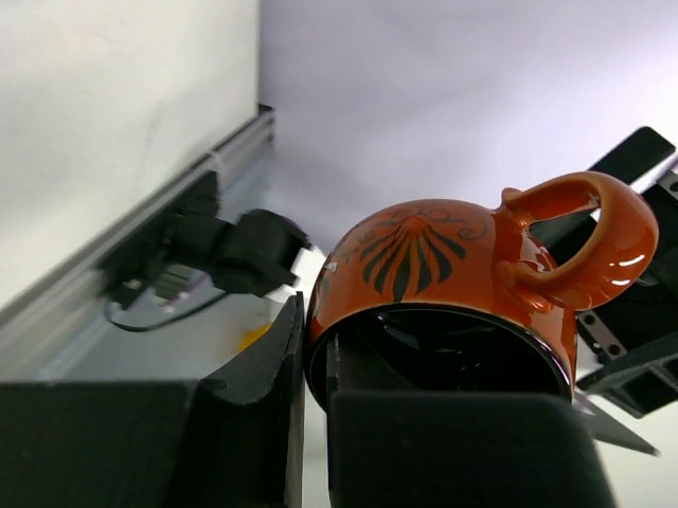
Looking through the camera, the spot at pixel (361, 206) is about 735 mm away.
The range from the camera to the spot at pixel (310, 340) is 108 mm.
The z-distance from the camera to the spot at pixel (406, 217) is 120 mm.
